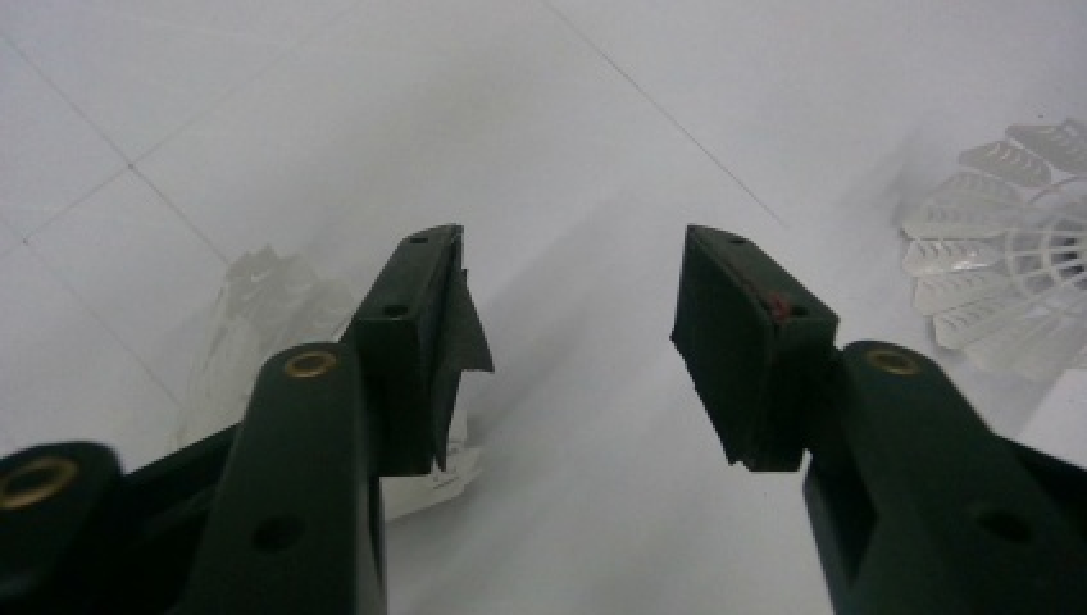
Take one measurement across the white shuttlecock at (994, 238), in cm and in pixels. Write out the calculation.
True size: about 6.8 cm
Edges: (994, 142), (994, 370)
Size in pixels = 370 - 142 = 228 px
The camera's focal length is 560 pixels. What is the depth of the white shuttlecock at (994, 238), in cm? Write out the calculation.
Depth = focal length * true size / size in pixels = 560 * 6.8 / 228 = 16.7 cm
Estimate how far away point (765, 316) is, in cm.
8.0
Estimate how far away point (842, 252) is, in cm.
16.8
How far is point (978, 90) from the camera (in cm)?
18.9
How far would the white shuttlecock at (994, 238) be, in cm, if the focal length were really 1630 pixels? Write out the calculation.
Depth = focal length * true size / size in pixels = 1630 * 6.8 / 228 = 48.6 cm
